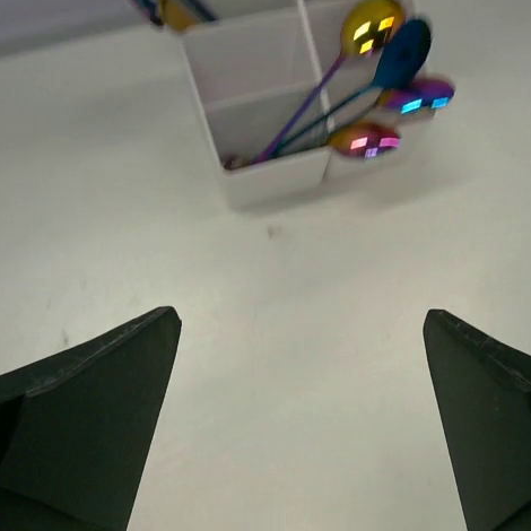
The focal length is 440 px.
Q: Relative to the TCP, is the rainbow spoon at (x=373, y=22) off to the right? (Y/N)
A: Y
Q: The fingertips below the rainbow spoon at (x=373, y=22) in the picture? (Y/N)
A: Y
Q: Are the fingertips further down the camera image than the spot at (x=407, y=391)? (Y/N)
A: N
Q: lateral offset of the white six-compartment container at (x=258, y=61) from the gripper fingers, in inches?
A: 1.8 inches left
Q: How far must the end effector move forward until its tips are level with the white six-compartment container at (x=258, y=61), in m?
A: 0.278 metres
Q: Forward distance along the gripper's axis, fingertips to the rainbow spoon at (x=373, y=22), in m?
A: 0.257 metres
